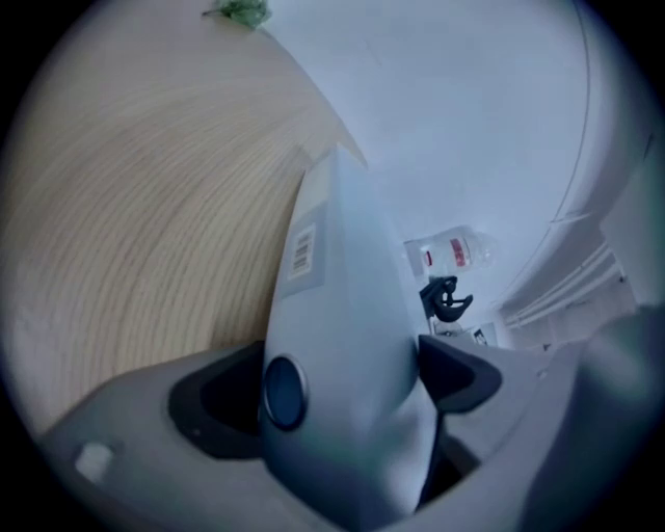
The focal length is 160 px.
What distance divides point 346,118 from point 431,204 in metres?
0.663

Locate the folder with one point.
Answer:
(342, 302)

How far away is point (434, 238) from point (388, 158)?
2.389ft

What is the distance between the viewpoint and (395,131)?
52.0cm

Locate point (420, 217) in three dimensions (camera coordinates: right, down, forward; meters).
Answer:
(0.538, -0.308, 0.924)

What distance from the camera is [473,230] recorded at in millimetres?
963

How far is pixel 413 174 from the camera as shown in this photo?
682 millimetres

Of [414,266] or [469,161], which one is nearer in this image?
[469,161]

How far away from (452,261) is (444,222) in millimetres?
291

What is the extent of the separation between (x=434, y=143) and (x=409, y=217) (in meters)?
0.469

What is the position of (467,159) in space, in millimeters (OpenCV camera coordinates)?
(647, -528, 558)

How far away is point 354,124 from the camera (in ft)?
1.676

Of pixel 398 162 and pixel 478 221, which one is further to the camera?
pixel 478 221

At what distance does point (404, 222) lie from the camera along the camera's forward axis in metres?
0.976

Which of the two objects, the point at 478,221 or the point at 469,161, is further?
the point at 478,221

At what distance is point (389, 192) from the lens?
79.2 centimetres

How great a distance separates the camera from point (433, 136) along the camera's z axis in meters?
0.508

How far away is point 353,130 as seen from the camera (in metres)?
0.533
